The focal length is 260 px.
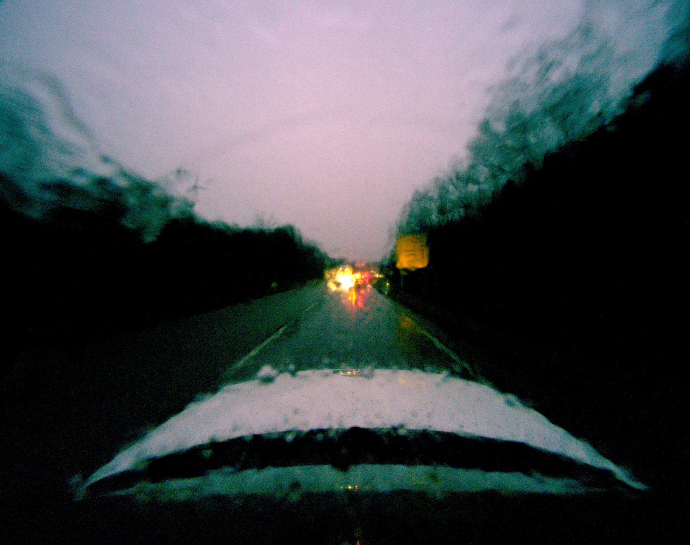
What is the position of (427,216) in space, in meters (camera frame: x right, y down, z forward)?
(5.87, -4.04, 19.43)

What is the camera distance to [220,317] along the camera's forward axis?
9132 millimetres

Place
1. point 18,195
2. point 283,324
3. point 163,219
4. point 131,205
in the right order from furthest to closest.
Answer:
point 163,219, point 131,205, point 18,195, point 283,324

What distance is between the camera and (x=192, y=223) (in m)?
18.1

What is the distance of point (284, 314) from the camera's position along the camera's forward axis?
30.8ft

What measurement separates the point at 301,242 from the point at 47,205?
45686mm

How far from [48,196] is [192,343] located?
1023 cm

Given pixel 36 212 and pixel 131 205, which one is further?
pixel 131 205

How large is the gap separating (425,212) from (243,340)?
1683cm

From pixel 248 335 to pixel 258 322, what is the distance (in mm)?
1821

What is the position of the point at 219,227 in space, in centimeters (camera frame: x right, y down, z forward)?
(-1101, -365, 2183)

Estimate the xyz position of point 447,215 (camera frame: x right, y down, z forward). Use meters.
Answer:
(7.19, -4.07, 19.03)

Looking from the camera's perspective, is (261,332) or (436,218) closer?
(261,332)

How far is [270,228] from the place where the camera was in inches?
1436

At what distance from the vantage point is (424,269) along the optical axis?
19.6m

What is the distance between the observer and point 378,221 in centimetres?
1978

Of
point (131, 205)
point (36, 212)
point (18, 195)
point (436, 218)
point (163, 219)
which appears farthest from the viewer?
point (436, 218)

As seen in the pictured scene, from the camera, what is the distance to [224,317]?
29.4 feet

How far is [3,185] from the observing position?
25.9ft

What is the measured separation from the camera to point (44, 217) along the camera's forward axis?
30.7 ft

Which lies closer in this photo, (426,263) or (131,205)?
(131,205)

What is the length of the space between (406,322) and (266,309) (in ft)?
39.3

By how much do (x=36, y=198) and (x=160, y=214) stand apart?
6006 mm
